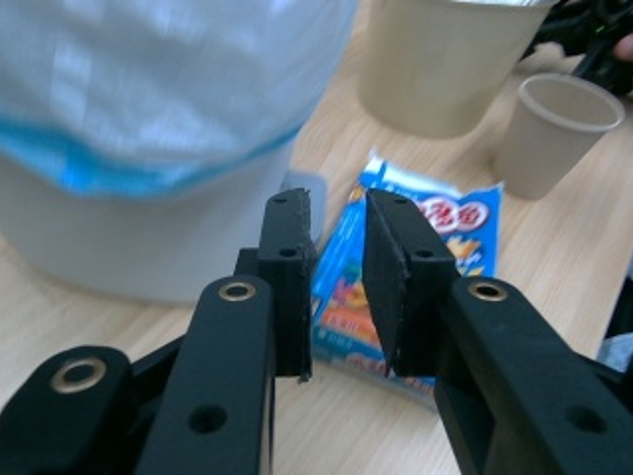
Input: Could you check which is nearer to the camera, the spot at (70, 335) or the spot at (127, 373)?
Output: the spot at (127, 373)
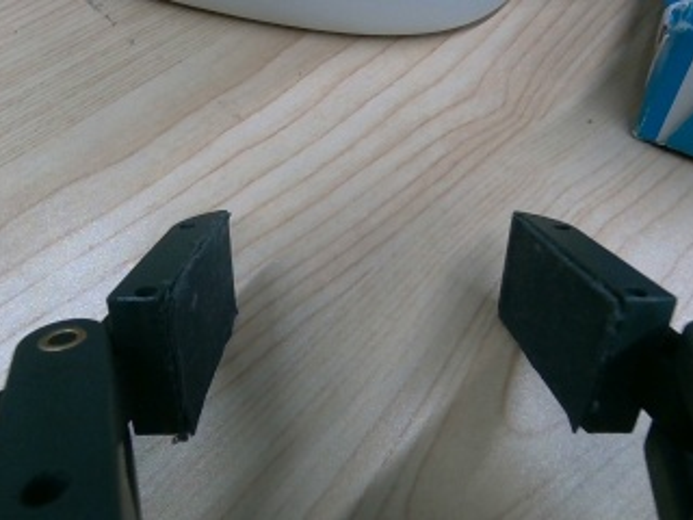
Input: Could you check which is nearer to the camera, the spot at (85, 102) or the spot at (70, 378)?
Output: the spot at (70, 378)
